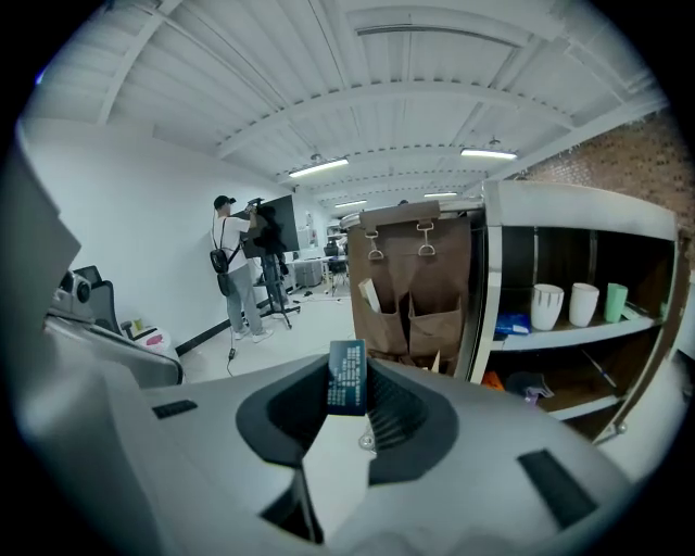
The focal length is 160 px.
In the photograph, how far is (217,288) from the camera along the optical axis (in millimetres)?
2057

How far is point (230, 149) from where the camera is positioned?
1.778 meters

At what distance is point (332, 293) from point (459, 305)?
120.48 inches

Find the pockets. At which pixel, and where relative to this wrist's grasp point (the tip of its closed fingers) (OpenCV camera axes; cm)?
(418, 311), offset (15.3, 2.1, 21.8)

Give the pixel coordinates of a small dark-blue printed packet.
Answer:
(349, 376)

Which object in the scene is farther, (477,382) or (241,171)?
(241,171)

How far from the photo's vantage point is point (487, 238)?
22.3 centimetres

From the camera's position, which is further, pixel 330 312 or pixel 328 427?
pixel 330 312

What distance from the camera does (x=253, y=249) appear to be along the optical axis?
2068 millimetres

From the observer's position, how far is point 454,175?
3442 mm

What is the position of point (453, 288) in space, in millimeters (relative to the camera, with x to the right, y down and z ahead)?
(203, 24, 287)

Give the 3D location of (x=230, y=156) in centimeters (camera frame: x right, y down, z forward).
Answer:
(-201.5, -202.9, 204.7)

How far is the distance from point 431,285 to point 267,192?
389.9 centimetres

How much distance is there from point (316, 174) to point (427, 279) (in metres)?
4.106

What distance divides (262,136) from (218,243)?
1.604m

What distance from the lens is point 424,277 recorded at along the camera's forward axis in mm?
304

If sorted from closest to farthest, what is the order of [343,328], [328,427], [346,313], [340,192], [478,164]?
[328,427]
[343,328]
[346,313]
[478,164]
[340,192]

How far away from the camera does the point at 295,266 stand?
12.413ft

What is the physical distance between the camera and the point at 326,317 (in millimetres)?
2225
